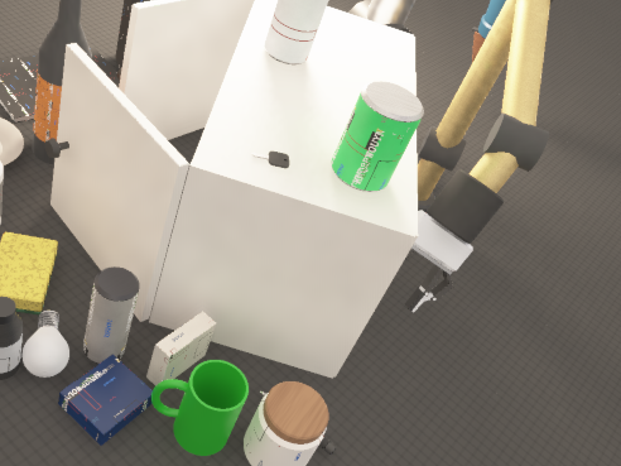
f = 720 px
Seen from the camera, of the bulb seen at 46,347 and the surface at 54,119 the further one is the surface at 54,119.
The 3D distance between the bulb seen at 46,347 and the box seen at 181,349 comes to 0.159m.
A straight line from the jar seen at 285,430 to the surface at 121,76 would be 0.597m long.
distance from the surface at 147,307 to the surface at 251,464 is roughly 0.246m
